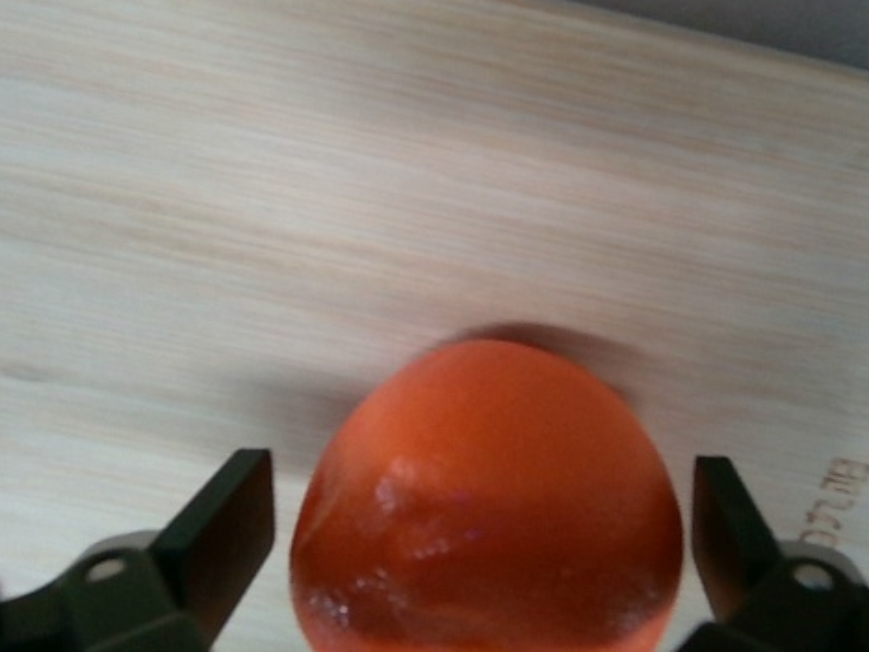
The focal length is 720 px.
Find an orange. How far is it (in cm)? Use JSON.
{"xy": [492, 517], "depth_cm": 11.9}
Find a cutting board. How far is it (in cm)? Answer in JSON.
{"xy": [240, 169], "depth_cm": 14.6}
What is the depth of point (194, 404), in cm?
17.0
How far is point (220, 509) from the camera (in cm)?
12.4
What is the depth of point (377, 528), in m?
0.120
